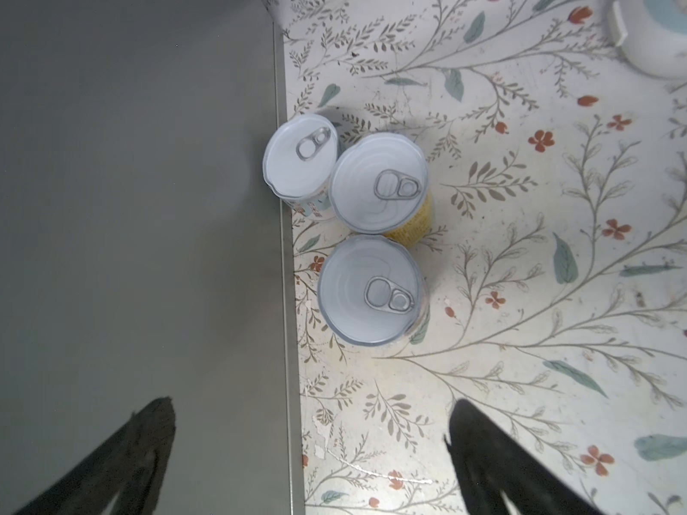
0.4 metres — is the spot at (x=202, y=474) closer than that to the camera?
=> yes
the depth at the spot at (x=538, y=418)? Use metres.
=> 0.21 metres
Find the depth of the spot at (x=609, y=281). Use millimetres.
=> 218 millimetres
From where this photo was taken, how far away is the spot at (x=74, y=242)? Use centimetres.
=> 11 centimetres
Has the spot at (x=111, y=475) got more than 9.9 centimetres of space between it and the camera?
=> no
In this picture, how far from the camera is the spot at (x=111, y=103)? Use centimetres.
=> 14 centimetres
